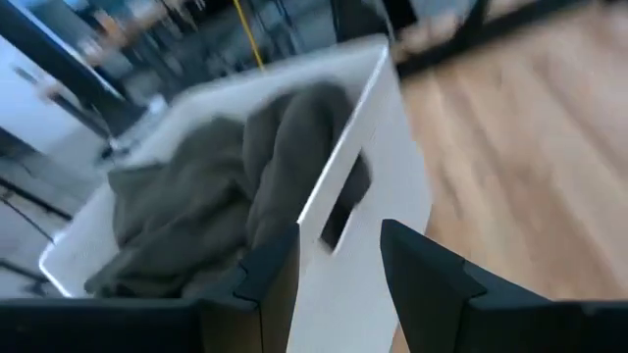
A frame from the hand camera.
Query: the camera and point (x=564, y=99) less than 70 centimeters apart? Reply YES or NO.
Result: YES
Query: Point (x=585, y=327) — depth? [centimetres]
Result: 3.6
Query: What's the depth to point (x=561, y=148)? [centimetres]
Result: 37.5
